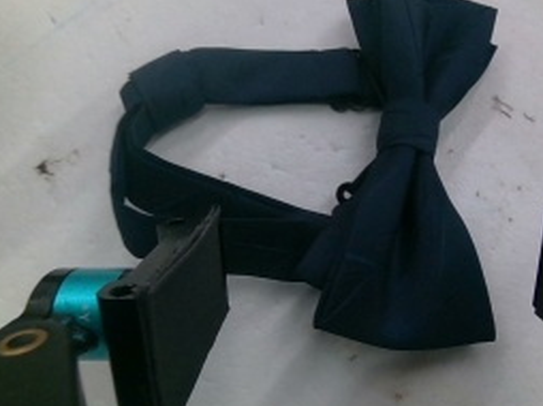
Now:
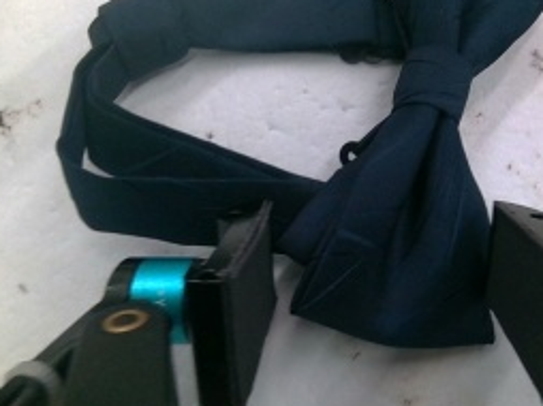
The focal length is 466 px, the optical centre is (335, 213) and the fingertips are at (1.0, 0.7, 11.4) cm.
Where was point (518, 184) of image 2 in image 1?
[486, 208]
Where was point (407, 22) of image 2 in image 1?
[380, 78]
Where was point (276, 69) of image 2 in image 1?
[277, 118]
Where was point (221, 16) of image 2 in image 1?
[230, 76]
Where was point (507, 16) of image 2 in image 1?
[462, 68]
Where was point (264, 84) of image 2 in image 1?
[266, 131]
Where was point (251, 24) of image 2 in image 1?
[255, 82]
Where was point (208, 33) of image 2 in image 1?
[220, 91]
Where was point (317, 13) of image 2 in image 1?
[310, 72]
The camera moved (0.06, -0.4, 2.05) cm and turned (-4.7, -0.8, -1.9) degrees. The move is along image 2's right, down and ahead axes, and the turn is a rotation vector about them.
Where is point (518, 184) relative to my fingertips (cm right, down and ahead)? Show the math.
Match in image 1: (486, 208)
Lens distortion: small
With the camera's turn undone = (486, 208) rotated by (4.7, 0.8, 1.9) degrees = (495, 175)
Parallax in x = 495 − 518 = -23 px
Pixels from centre = 495 − 335 = 160 px
Depth = (focal length × move right − pixels from centre × move ahead) / parallax = (466 × 0.06 − 160 × 2.05) / (-23) = (27.96 − 328) / (-23) = -300.04 / (-23) = 13.0 cm
Right of the camera = (x − centre x) × depth / focal length = (518 − 335) × 13.0 / 466 = 5.1 cm
Down from the camera = (y − centre y) × depth / focal length = (184 − 213) × 13.0 / 466 = -0.8 cm
Offset = (right, down, depth) − fingertips = (5.1, -0.8, 13.0) − (1.0, 0.7, 11.4) = (4.1, -1.5, 1.6) cm
Would closing now pinch that exact spot? no
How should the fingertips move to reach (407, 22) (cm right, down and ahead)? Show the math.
Match in image 1: (380, 78)
Lens distortion: small
With the camera's turn undone = (380, 78) rotated by (4.7, 0.8, 1.9) degrees = (393, 37)
Parallax in y = 37 − 22 = 15 px
Pixels from centre = 37 − 213 = -176 px
Depth = (focal length × move down − pixels from centre × move ahead) / parallax = (466 × (-0.4) − (-176) × 2.05) / 15 = (-186.4 − (-360.8)) / 15 = 174.4 / 15 = 11.6 cm
Right of the camera = (x − centre x) × depth / focal length = (407 − 335) × 11.6 / 466 = 1.8 cm
Down from the camera = (y − centre y) × depth / focal length = (22 − 213) × 11.6 / 466 = -4.8 cm
Offset = (right, down, depth) − fingertips = (1.8, -4.8, 11.6) − (1.0, 0.7, 11.4) = (0.8, -5.5, 0.2) cm
Would closing now pinch that exact spot? no
